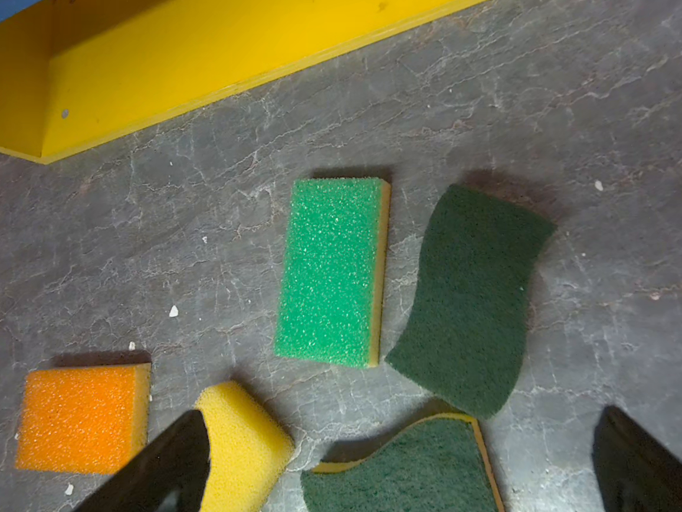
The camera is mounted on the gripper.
| fingertips to the green-topped sponge @ column 408, row 511 | 9 mm to the right; 148 mm down; 62 mm forward. |
| in-hand camera vertical offset from the gripper's centerline to the yellow sponge @ column 251, row 447 | 151 mm down. |
| required lateral move for the green sponge @ column 459, row 352 | Right. |
| fingers to the yellow sponge @ column 251, row 447 forward along the gripper's pointing direction | 99 mm. |
| camera range to the green sponge @ column 459, row 352 | 222 mm. |
| lateral move to align with the yellow sponge @ column 251, row 447 | 89 mm to the left. |
